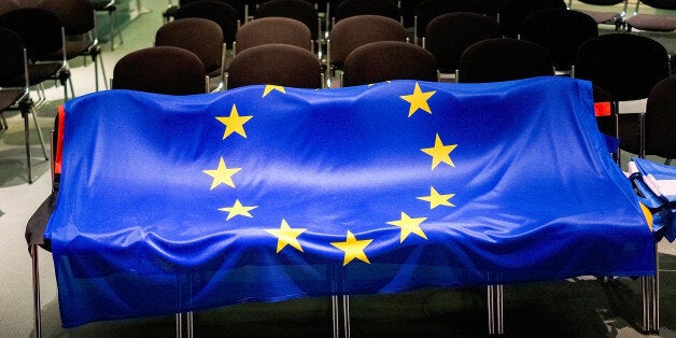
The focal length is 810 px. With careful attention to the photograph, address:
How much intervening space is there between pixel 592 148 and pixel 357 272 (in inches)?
63.1

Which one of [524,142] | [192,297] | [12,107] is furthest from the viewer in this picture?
[12,107]

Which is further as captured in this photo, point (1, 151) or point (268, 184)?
point (1, 151)

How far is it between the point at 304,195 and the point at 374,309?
0.76m

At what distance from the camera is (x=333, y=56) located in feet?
21.3

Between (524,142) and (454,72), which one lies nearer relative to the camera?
(524,142)

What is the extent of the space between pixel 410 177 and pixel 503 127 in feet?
2.13

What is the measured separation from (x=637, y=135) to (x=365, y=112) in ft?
6.30

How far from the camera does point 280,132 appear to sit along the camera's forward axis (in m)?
4.56

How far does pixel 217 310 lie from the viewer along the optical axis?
4430 millimetres

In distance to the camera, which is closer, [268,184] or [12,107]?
[268,184]

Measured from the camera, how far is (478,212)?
13.3ft

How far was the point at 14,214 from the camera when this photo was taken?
560 centimetres

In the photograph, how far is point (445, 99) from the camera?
15.2ft

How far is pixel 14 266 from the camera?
4910 mm

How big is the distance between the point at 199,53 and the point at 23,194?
1.71 m

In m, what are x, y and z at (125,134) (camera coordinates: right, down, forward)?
(-1.17, -0.19, 4.44)

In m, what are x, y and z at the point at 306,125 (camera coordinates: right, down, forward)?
(-0.18, -0.25, 4.57)

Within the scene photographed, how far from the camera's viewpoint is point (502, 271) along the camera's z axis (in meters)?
3.86

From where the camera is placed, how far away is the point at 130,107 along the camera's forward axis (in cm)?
452

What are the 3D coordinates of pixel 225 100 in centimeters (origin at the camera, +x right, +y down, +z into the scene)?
(-64, -39, 461)

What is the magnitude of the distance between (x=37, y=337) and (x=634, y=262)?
116 inches

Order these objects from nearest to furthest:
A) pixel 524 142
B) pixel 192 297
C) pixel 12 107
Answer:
pixel 192 297 → pixel 524 142 → pixel 12 107
